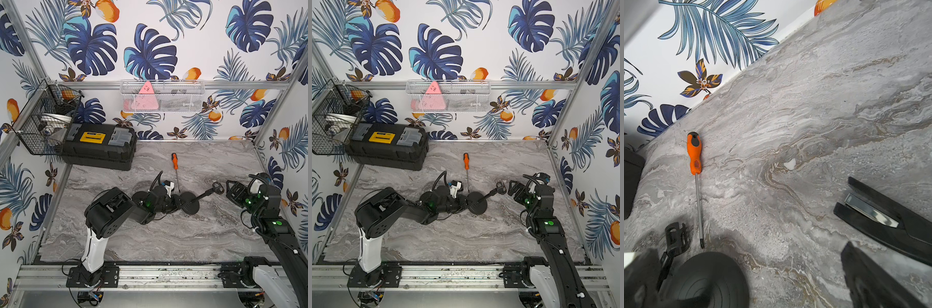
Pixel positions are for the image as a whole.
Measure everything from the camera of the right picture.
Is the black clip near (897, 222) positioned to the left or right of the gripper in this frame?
right
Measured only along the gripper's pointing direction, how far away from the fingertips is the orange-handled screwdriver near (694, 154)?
around 33.7 centimeters
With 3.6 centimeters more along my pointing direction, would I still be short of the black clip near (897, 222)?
yes
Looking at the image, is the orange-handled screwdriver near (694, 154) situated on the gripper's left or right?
left
